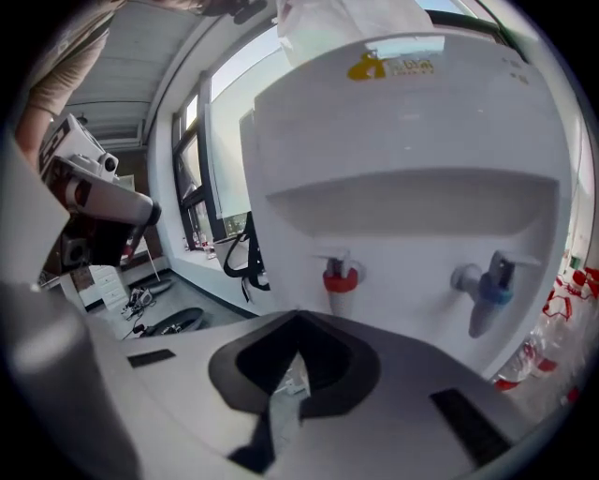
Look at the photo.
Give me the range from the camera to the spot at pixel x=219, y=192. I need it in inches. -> 48.4 inches
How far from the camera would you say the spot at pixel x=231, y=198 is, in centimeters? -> 116.6 centimeters
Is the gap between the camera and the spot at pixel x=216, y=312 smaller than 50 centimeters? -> No
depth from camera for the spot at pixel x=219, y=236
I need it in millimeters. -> 1307 millimeters
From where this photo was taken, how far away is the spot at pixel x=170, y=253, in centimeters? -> 164.2 centimeters
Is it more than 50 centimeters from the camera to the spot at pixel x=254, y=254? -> Yes
